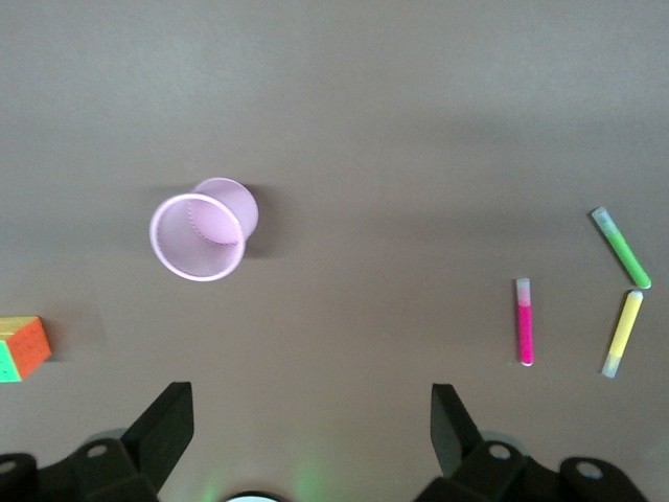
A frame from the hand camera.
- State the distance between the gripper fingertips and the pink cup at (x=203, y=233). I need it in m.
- Approx. 0.362 m
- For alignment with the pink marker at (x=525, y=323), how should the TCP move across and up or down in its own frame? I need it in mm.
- Right by 257 mm, down by 60 mm
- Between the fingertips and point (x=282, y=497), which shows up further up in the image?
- The fingertips
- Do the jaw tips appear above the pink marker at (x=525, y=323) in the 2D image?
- No
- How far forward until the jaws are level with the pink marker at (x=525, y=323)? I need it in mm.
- Approx. 363 mm
